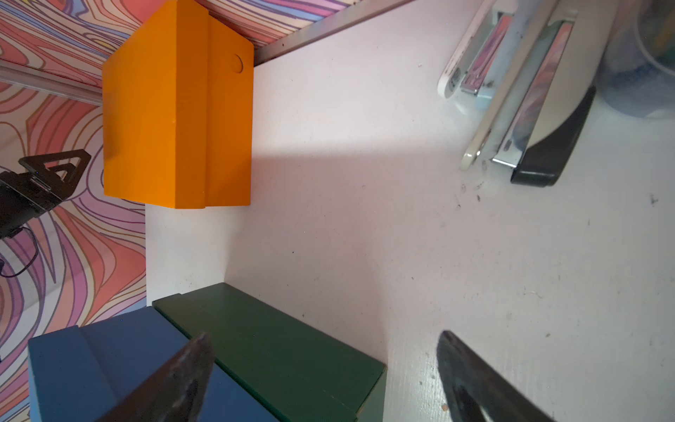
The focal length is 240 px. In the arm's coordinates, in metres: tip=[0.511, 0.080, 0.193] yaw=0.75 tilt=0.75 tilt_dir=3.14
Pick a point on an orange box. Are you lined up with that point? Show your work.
Orange box: at (179, 72)
Going straight down, the gripper lands at: (427, 268)
Error right in the picture: about -0.277 m
Error up in the picture: about 0.222 m
Picture right, in the arm's axes = (cos(yaw), sin(yaw)) = (cos(0.75), sin(0.75)) = (0.732, 0.682)
Picture up, in the arm's axes = (-sin(yaw), cos(yaw)) = (-0.682, 0.732)
Move = error right * picture right + error up * picture up = -0.277 * (0.732, 0.682) + 0.222 * (-0.682, 0.732) = (-0.354, -0.026) m
New position = tip + move = (0.511, 0.080) + (-0.354, -0.026) = (0.157, 0.054) m
Distance to move = sqrt((-0.354)^2 + (-0.026)^2) = 0.355 m
Lined up (within 0.02 m)? 0.355 >= 0.02, so no
